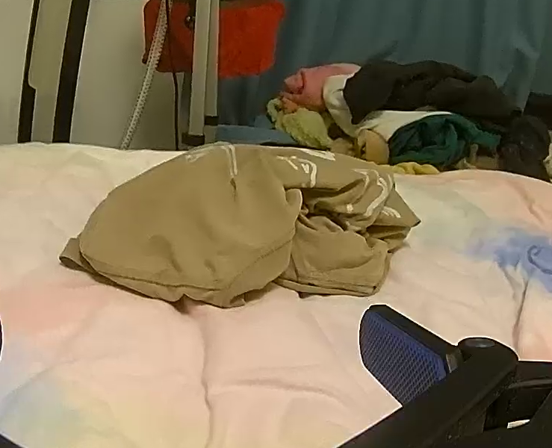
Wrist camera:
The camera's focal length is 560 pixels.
Question: Give the depth of the garment steamer stand at (202, 16) relative to the camera.
Answer: 1.1 metres

Question: the camera and the bed at (101, 364) more than 0.2 metres apart?
Answer: yes

Question: What is the distance between the camera and the spot at (364, 269)?
Answer: 0.5 metres

Question: I want to know how far the spot at (315, 70) is from the camera.
Answer: 1.5 metres

Question: How far does the camera sit from the spot at (407, 148)?
Answer: 1.3 metres

